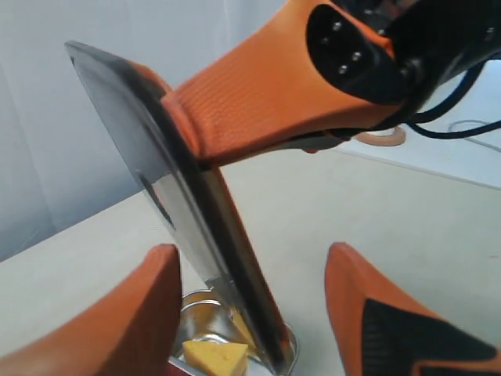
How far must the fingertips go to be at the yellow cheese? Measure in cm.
33.6 cm
